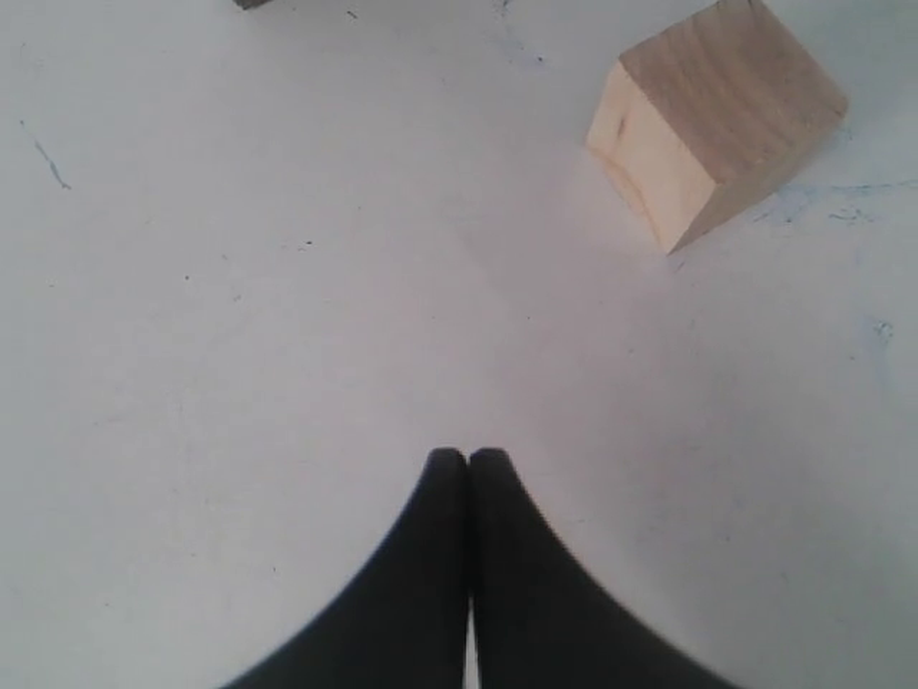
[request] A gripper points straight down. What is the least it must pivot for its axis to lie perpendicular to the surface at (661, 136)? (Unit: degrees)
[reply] Approx. 88°
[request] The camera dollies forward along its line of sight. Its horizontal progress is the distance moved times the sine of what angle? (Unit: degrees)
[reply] Approx. 15°
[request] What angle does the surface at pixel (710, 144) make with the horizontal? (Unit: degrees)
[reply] Approx. 1°
